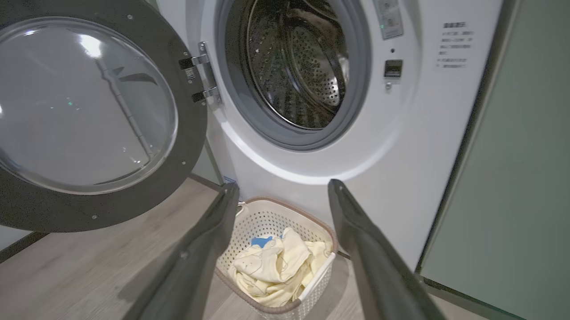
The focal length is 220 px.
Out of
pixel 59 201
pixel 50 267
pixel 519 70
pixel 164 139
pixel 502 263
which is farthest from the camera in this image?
pixel 50 267

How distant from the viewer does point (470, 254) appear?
34.9cm

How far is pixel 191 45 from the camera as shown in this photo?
478mm

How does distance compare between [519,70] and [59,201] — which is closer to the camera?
[519,70]

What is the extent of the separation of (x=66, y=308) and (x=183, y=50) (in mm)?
799

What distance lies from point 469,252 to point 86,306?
3.092ft

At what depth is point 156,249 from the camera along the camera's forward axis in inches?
28.60

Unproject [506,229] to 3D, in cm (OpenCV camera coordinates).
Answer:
(31.4, 9.7, 29.2)

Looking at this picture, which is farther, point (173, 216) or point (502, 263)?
point (173, 216)

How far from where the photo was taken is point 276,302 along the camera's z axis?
42.9cm

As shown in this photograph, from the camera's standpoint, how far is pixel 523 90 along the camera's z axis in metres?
0.208

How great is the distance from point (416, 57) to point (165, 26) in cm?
43.6

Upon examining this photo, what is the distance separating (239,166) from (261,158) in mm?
97

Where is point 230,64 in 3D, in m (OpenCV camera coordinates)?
(-0.118, -0.211, 0.474)

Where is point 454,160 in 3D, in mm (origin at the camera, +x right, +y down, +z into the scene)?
(232, 0, 289)

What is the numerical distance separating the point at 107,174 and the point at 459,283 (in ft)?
2.320

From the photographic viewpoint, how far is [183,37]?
0.471 meters

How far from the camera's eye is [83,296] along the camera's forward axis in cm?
61.5

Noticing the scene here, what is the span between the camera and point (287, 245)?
0.499 metres

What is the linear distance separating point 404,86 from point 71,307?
38.76 inches

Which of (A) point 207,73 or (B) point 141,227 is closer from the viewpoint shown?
(A) point 207,73

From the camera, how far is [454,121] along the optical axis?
0.860 feet

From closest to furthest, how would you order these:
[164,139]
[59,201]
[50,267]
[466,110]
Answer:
[466,110] < [59,201] < [164,139] < [50,267]
